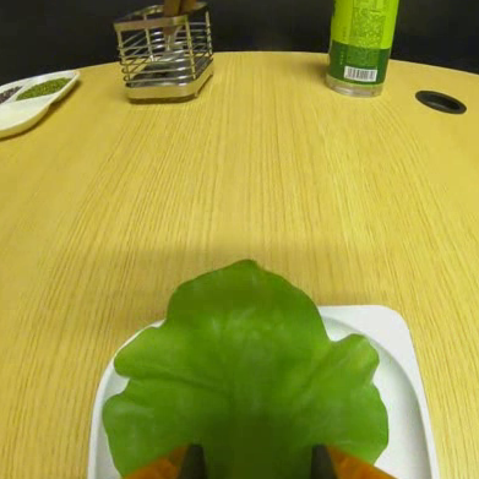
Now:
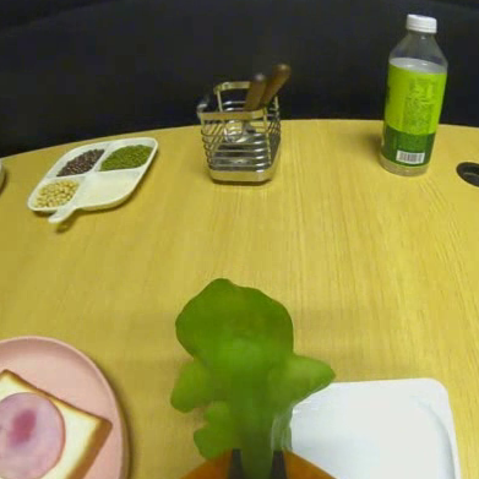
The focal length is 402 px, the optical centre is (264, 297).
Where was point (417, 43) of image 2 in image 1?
out of view
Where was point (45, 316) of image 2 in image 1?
out of view
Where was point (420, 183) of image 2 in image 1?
[373, 103]
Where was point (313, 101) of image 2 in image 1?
[254, 30]
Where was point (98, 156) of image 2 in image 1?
[16, 91]
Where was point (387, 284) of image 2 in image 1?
[326, 195]
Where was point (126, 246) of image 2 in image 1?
[20, 169]
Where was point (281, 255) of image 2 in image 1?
[192, 165]
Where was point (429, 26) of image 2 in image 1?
out of view
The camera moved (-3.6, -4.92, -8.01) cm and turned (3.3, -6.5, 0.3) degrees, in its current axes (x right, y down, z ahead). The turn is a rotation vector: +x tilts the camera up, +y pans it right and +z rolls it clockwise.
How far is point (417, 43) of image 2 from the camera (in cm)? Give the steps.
Match in image 1: out of view, so can't triangulate
Estimated depth: about 30.1 cm
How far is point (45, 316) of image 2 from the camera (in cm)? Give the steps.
Match in image 1: out of view, so can't triangulate
Estimated depth: about 34.0 cm
